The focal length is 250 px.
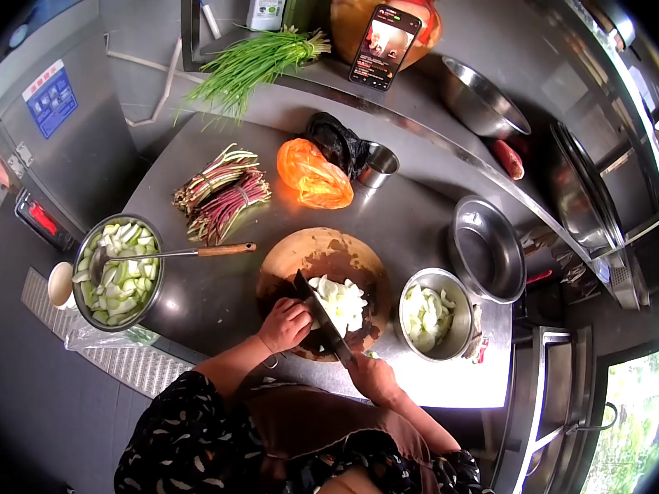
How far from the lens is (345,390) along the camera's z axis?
21.80 inches

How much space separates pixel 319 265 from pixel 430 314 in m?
0.332

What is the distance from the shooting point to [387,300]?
0.634 meters

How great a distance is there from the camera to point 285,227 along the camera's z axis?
0.672 m

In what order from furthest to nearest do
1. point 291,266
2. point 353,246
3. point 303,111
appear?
point 303,111 → point 353,246 → point 291,266

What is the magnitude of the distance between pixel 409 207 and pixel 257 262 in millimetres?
543

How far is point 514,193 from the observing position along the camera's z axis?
1.402ft

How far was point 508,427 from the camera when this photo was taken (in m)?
0.813

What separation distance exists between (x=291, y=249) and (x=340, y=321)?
20.6 cm

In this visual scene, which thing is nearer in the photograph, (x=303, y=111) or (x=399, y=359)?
(x=399, y=359)

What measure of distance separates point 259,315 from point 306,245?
0.207 meters

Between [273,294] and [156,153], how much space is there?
34.40 inches

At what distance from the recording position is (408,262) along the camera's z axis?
0.751 metres

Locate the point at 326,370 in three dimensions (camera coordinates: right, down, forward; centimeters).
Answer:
(-0.6, 29.7, 55.7)

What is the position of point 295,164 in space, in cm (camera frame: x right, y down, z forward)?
(-9.4, -23.2, 67.7)

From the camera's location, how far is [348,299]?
0.582m

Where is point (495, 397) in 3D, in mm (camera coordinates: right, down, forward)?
(620, 540, 655)

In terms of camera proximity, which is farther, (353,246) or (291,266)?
(353,246)

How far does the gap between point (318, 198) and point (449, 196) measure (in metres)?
0.558

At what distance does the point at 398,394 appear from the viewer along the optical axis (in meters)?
0.379

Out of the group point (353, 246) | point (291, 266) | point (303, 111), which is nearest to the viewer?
point (291, 266)

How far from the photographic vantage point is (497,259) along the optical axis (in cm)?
85.4
